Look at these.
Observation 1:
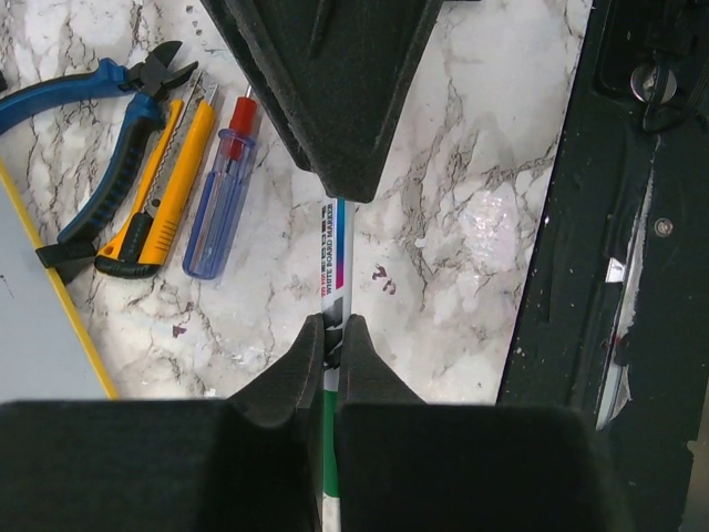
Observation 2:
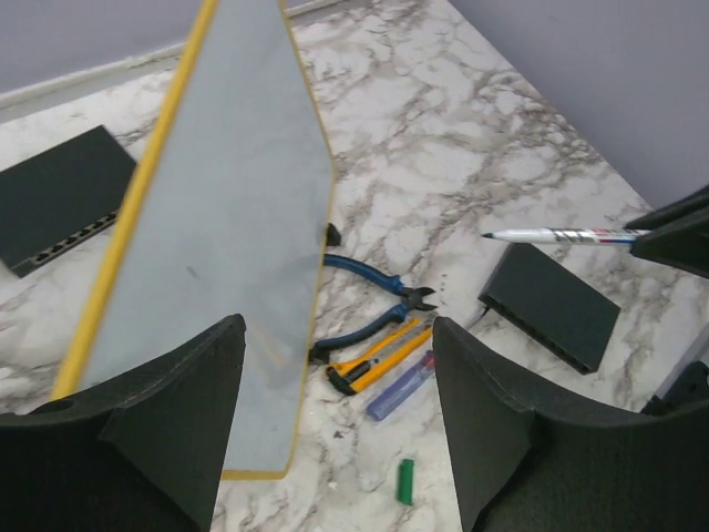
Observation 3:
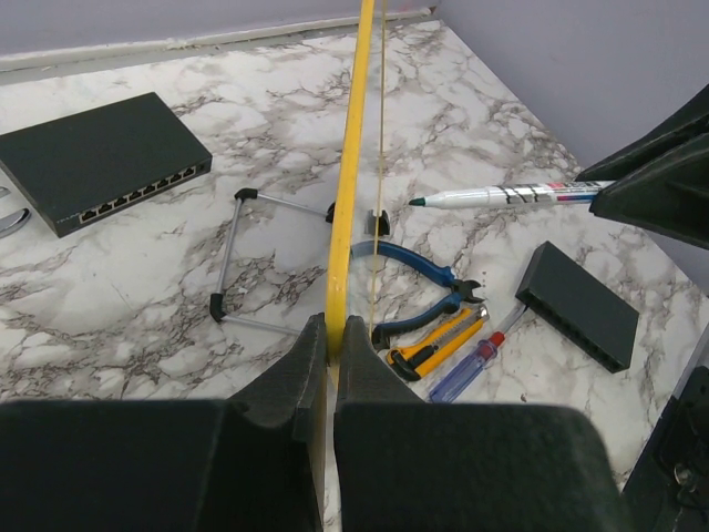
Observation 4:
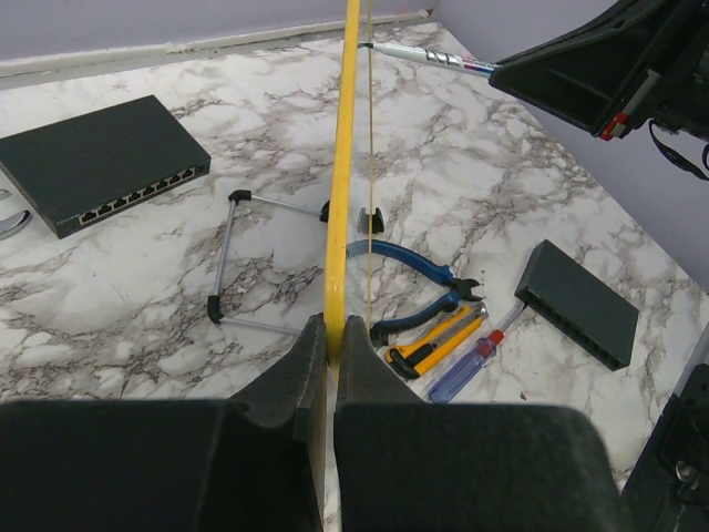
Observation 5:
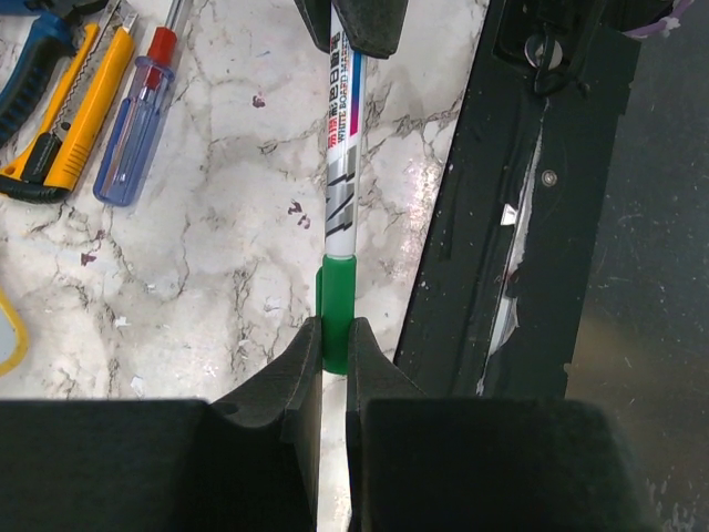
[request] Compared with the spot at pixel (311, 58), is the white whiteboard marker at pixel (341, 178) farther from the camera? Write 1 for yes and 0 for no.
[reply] 0
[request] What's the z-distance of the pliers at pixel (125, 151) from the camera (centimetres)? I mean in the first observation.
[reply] About 27.5 cm
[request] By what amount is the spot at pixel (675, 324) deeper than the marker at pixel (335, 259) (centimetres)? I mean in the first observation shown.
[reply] About 13.7 cm
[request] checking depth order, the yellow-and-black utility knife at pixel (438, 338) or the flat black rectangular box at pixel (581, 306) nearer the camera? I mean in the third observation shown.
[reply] The yellow-and-black utility knife
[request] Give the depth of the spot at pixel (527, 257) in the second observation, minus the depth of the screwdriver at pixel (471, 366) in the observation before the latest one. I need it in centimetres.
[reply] 9.1 cm
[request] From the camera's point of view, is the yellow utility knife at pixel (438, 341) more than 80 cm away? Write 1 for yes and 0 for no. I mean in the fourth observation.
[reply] 0
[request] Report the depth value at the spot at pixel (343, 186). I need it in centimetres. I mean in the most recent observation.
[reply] About 12.6 cm
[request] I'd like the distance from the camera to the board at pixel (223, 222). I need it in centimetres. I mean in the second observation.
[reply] About 26.9 cm
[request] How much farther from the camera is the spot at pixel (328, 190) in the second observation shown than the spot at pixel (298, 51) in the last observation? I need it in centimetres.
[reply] 20.6 cm
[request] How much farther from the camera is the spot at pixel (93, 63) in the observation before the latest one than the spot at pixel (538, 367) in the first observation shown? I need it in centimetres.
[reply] 21.9 cm
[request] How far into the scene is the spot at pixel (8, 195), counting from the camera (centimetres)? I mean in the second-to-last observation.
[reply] About 38.0 cm
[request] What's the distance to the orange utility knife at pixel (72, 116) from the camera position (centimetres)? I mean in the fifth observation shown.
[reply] About 26.9 cm
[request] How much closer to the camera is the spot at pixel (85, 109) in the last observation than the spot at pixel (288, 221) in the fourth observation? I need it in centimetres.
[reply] 20.5 cm
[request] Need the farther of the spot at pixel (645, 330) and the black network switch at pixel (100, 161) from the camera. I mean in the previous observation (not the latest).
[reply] The spot at pixel (645, 330)
